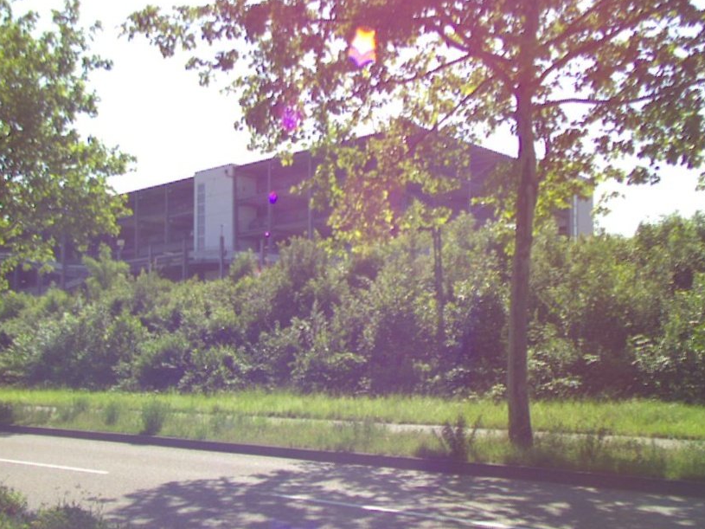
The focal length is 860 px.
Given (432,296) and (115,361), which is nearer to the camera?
(432,296)

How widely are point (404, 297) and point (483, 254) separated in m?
3.24

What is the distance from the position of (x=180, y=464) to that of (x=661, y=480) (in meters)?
6.31

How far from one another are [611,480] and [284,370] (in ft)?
70.1

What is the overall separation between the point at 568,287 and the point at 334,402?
300 inches

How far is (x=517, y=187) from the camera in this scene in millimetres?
15455

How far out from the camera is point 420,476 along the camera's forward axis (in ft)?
37.0

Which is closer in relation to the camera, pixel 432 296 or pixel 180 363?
pixel 432 296

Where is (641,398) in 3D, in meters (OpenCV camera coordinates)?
(7.03, 3.26, 22.27)

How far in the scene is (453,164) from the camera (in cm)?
1555

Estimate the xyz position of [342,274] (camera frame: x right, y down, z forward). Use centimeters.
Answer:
(-48, 46, 3652)

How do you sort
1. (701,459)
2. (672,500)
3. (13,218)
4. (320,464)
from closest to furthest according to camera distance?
1. (672,500)
2. (701,459)
3. (320,464)
4. (13,218)

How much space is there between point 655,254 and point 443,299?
7.01 meters

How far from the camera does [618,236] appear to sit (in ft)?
106

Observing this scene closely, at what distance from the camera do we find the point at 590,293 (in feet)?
81.3

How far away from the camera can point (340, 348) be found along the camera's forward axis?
99.0 ft

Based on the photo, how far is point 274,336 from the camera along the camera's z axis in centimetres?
3178

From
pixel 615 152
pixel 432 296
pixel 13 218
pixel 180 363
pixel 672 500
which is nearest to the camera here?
pixel 672 500

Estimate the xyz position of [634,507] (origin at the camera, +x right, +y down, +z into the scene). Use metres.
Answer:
(2.78, 2.36, 8.89)

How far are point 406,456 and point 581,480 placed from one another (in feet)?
8.22

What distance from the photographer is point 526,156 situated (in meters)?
15.2

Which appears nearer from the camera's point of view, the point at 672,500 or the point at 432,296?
the point at 672,500

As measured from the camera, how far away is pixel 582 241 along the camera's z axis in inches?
1326
